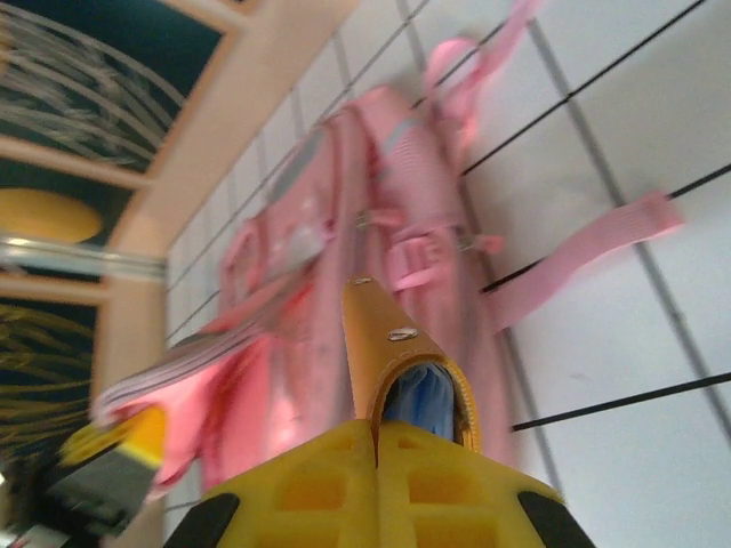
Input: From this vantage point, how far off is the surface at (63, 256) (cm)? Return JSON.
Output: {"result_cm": 86.6}
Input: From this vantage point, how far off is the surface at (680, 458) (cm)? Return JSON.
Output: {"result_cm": 23.4}
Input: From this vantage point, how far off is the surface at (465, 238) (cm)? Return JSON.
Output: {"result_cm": 31.1}
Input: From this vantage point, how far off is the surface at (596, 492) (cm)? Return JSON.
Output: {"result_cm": 26.1}
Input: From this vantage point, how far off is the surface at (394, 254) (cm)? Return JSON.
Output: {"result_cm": 31.2}
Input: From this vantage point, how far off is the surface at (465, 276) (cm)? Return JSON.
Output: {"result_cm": 29.7}
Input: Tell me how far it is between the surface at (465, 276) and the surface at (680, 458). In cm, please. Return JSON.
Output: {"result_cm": 15.1}
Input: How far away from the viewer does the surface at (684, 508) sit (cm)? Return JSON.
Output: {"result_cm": 22.9}
